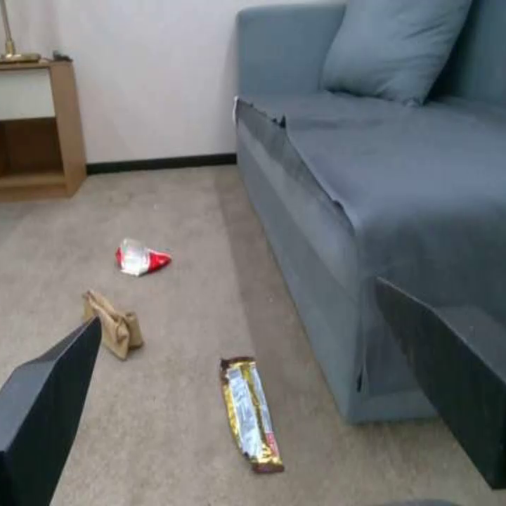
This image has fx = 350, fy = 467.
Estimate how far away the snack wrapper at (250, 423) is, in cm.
56.8
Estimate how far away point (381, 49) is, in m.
1.107
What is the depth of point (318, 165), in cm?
58.2
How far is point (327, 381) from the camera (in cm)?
61.9
